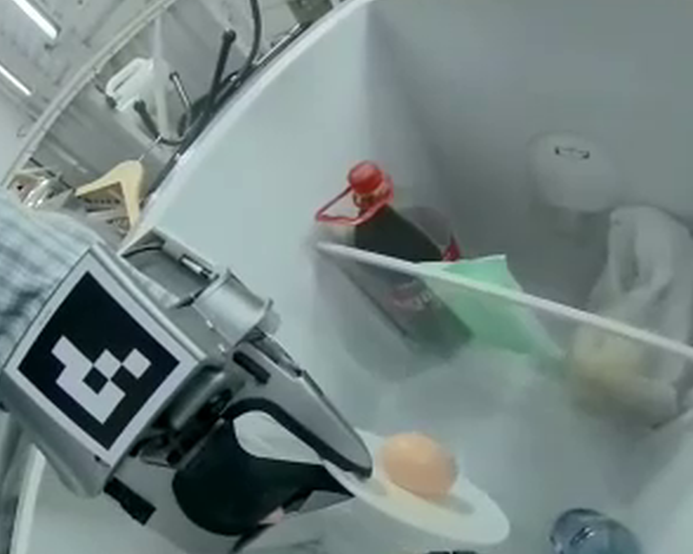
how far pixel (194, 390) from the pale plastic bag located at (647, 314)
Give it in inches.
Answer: 14.5 inches.
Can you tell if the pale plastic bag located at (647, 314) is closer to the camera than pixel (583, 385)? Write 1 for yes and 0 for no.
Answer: 1
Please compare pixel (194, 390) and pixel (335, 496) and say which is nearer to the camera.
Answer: Pixel (194, 390).
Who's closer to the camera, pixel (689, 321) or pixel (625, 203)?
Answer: Pixel (689, 321).
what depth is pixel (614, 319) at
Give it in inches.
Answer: 11.4 inches.
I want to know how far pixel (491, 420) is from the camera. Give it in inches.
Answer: 17.8 inches.
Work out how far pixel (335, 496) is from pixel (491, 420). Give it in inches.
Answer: 13.9 inches.
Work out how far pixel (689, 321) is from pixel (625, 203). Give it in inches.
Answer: 6.1 inches.
